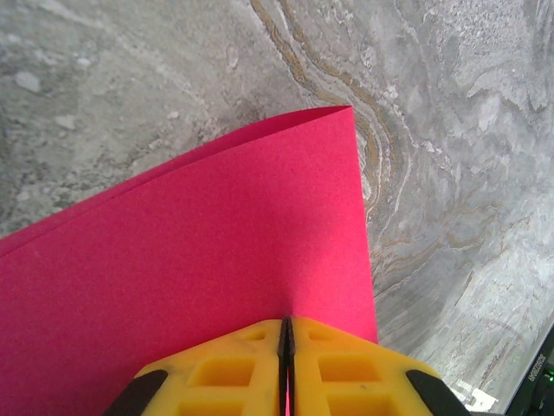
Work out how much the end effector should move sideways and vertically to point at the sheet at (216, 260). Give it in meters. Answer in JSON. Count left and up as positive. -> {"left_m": 0.02, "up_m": 0.03}
